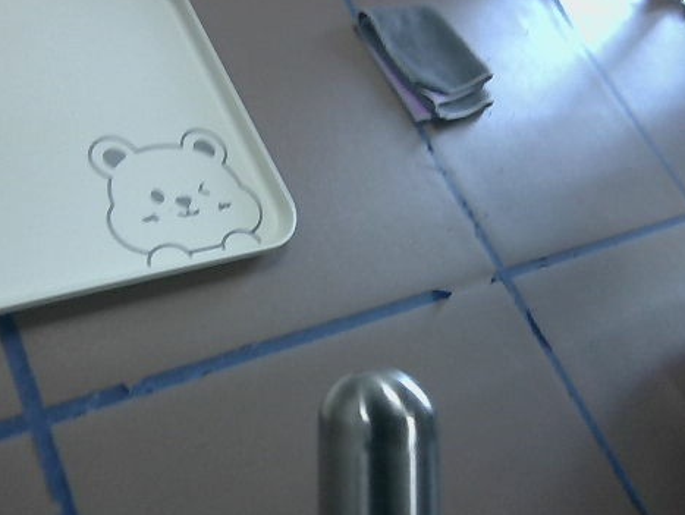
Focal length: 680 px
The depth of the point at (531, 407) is 528mm.
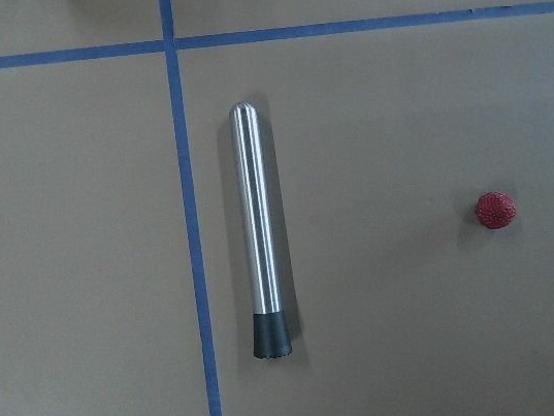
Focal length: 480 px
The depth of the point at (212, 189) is 405mm.
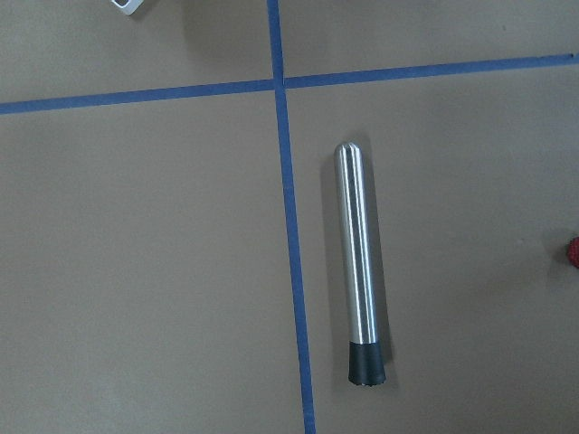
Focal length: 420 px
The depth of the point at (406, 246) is 380mm.
